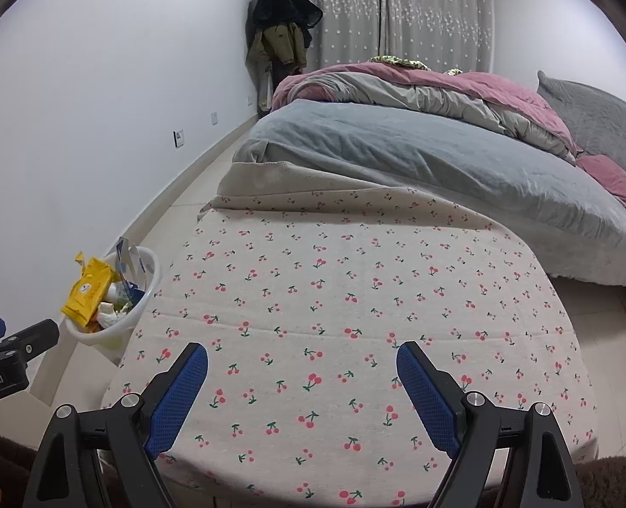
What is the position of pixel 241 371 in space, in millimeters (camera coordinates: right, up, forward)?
(-66, -108, 221)

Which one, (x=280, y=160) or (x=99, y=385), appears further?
(x=99, y=385)

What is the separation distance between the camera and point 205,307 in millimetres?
277

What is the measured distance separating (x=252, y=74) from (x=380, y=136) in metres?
2.52

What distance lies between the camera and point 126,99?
0.70 metres

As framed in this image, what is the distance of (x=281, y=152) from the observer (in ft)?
1.26

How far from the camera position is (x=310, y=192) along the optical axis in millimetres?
395

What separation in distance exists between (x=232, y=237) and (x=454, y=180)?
37.8cm

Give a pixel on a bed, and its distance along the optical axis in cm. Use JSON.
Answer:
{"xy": [409, 152], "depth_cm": 40.0}

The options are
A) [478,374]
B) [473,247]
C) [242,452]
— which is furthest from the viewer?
[473,247]

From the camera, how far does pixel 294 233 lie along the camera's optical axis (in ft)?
1.26

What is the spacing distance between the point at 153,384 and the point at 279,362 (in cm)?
17.2

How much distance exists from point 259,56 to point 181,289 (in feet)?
8.37

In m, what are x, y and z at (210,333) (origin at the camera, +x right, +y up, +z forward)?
(-0.106, -0.081, 0.251)

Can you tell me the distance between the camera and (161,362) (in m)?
0.22

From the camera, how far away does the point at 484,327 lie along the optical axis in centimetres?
25.4

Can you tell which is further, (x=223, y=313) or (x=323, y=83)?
(x=323, y=83)

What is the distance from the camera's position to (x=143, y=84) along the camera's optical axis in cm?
77.1
